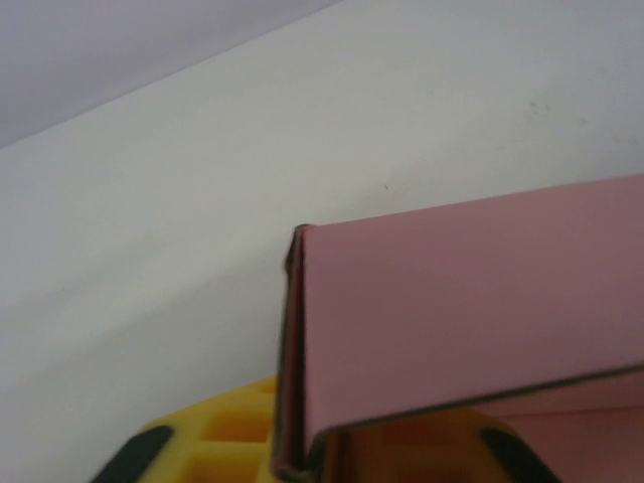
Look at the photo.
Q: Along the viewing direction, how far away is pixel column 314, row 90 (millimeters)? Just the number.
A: 298
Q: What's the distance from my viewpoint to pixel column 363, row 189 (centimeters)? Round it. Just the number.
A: 22
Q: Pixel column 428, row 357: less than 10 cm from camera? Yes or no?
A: Yes.
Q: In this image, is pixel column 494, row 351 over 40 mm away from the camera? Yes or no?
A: Yes.
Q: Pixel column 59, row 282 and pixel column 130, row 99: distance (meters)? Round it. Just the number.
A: 0.21
